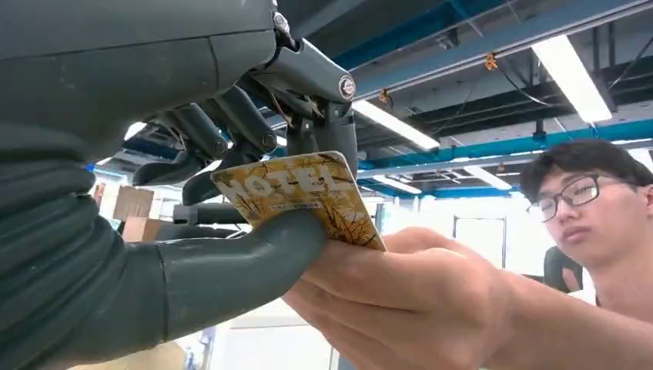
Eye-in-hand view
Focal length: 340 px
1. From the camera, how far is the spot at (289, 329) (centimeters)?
47.0
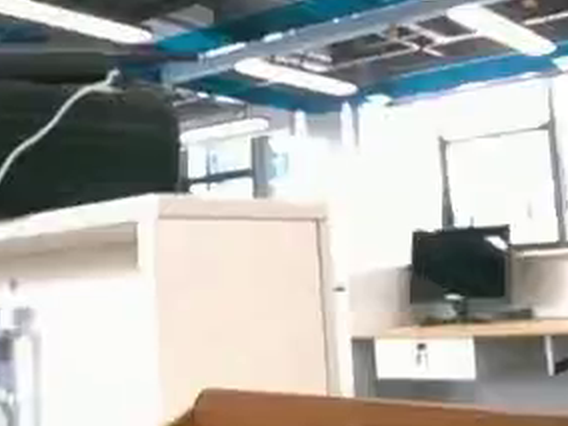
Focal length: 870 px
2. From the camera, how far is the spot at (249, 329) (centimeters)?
65.7
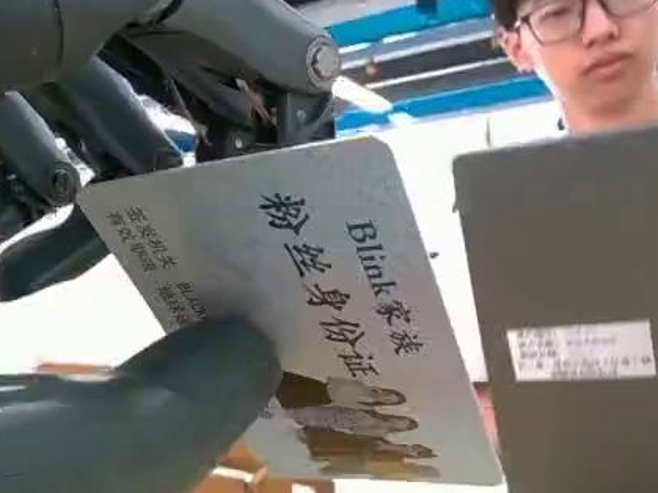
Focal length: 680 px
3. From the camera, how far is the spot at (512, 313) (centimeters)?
34.0
